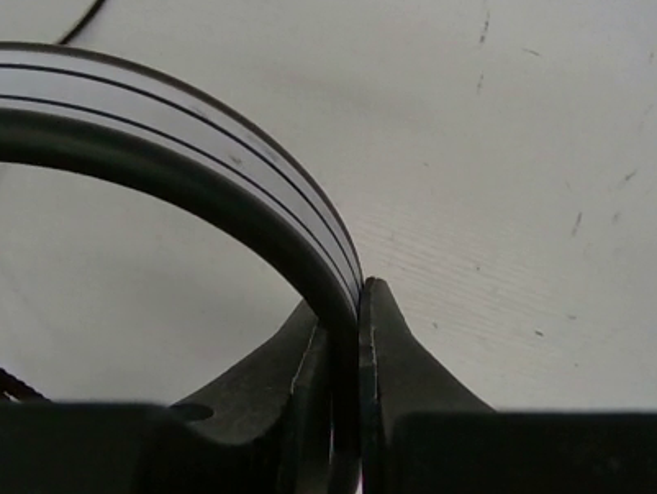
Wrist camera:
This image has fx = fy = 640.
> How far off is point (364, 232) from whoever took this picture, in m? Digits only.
0.382
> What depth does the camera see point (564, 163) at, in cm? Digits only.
37.7
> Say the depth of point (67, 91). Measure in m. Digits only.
0.090
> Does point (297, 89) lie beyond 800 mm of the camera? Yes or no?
no
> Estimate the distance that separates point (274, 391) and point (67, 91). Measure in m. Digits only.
0.050
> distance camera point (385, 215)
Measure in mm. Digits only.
382
